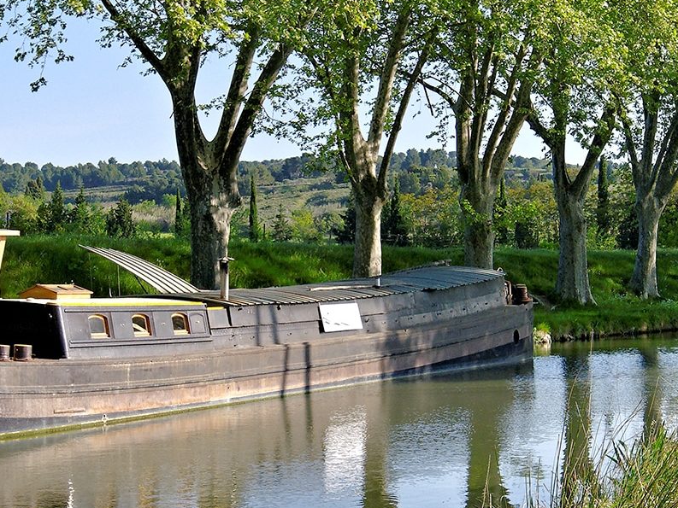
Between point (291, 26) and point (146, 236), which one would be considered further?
point (146, 236)

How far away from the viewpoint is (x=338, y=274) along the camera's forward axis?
3365cm

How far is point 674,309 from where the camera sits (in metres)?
34.1

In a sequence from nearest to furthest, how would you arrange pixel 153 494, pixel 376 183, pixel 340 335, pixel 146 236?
pixel 153 494
pixel 340 335
pixel 376 183
pixel 146 236

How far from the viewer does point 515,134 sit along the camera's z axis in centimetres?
3042

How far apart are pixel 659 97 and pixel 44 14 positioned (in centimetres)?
1819

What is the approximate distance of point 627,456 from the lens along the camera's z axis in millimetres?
9255

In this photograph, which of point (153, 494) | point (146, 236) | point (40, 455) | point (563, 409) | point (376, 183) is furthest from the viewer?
point (146, 236)

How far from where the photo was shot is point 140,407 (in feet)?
57.3

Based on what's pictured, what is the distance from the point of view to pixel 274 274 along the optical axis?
3214cm

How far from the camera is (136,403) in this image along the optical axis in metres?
17.4

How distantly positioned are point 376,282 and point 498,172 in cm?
805

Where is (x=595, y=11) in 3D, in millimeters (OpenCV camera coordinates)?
(5376, -5109, 25926)

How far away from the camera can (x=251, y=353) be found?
64.3 ft

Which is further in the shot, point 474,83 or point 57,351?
point 474,83

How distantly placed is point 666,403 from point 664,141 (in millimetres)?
19820

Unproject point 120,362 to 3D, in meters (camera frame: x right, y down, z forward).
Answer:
(-3.14, 1.56, 17.08)

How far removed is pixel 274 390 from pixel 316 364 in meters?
1.14

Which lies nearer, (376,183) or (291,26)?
(291,26)

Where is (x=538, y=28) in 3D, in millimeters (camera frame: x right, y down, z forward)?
(3998, -4551, 24745)

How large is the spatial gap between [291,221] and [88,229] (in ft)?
118

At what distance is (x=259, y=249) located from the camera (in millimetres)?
33374

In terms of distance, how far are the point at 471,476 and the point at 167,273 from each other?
944cm
